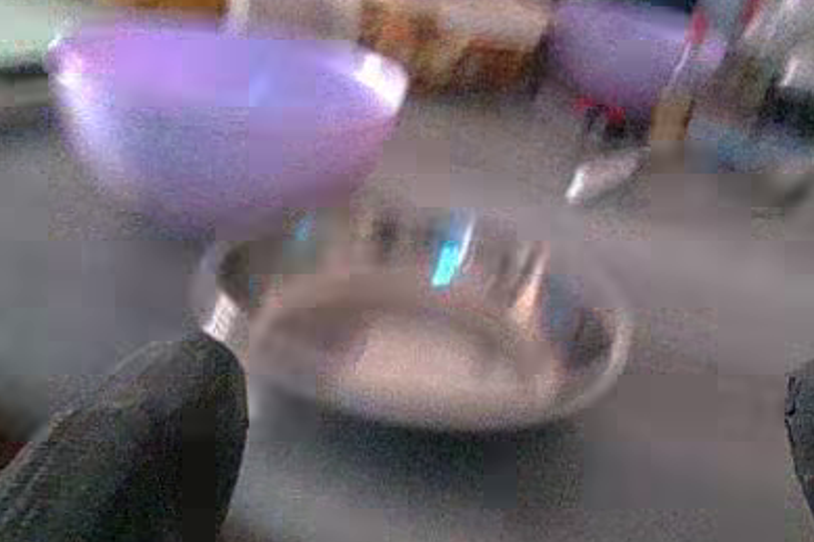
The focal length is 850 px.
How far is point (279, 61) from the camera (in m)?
0.395
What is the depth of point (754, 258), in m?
0.440
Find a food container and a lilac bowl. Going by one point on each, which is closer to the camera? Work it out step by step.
Food container: pixel (465, 32), depth ≈ 57.8 cm
Lilac bowl: pixel (164, 137), depth ≈ 28.5 cm
Comparison: 28.5 < 57.8
Answer: lilac bowl
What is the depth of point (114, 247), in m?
0.314
